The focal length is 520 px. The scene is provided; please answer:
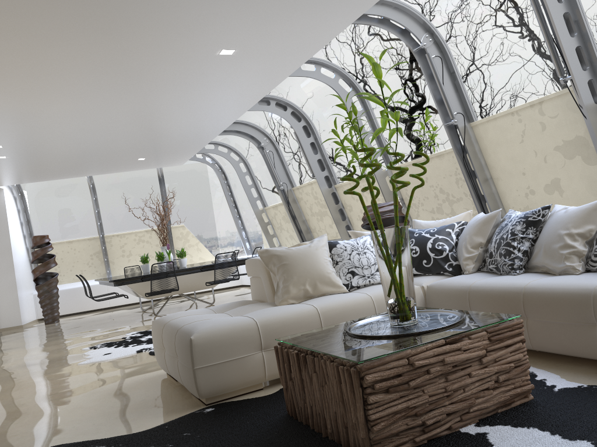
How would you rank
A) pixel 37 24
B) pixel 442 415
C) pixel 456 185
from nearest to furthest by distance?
pixel 442 415
pixel 37 24
pixel 456 185

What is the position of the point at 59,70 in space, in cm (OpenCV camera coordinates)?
(-229, -147, 495)

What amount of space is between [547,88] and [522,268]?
2.16 metres

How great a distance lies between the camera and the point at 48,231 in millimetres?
11915

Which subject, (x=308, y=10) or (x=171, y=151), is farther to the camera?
(x=171, y=151)

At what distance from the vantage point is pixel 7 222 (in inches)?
420

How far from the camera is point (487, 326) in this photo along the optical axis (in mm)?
2468

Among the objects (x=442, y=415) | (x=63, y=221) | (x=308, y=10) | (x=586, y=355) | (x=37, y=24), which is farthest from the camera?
(x=63, y=221)

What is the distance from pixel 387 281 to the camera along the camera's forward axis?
8.90ft

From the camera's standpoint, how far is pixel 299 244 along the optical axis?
14.1ft

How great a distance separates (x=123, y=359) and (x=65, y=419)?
1890mm

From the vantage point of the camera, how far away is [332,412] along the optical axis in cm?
236

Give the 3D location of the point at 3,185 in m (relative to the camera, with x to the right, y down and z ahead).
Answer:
(-5.92, -0.76, 10.39)

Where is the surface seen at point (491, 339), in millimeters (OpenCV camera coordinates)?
(901, 542, 2411)

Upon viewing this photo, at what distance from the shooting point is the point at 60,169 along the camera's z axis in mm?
9647

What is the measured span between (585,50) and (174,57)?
12.2ft

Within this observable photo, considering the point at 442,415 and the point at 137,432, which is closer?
the point at 442,415

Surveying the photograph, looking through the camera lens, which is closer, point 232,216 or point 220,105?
point 220,105

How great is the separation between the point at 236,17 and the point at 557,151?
321 cm

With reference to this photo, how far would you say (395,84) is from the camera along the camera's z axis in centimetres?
645

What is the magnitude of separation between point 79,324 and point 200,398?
7.23m

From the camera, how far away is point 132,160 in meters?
9.80

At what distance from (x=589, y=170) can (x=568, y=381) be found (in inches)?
107
